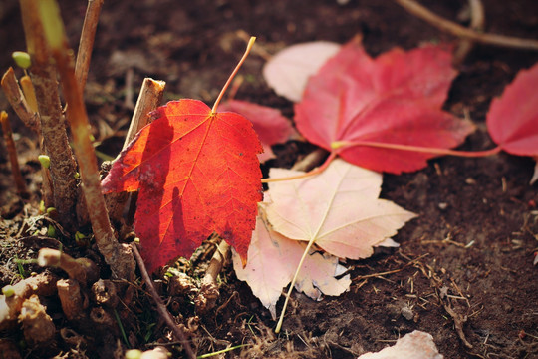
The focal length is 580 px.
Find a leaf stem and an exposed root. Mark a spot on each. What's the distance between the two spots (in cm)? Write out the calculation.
Leaf stem: pixel (416, 149), depth ≈ 27.5 cm
Exposed root: pixel (210, 279), depth ≈ 22.8 cm
Gap in the image plane ≈ 10.7 cm
Depth gap = 27.5 - 22.8 = 4.7 cm
Total distance = sqrt(gap in the image plane^2 + depth gap^2) = sqrt(10.7^2 + 4.7^2) = 11.7 cm
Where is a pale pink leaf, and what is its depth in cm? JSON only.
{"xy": [334, 208], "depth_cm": 25.2}
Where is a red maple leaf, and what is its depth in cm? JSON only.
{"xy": [381, 106], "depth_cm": 29.1}
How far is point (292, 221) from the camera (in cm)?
24.5
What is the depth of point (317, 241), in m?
0.241
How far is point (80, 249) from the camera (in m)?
0.226
